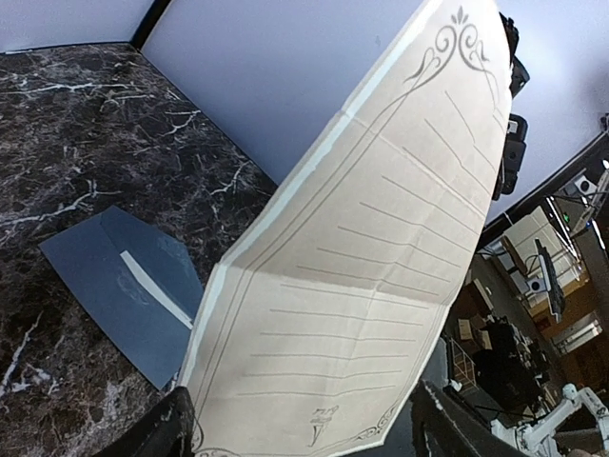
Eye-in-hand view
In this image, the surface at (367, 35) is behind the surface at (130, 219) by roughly 201 millimeters.
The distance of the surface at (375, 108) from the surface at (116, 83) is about 659 millimeters.
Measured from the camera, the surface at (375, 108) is 105 millimeters away.
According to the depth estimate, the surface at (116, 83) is 559 millimeters from the camera.
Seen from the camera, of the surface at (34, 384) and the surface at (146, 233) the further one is the surface at (146, 233).
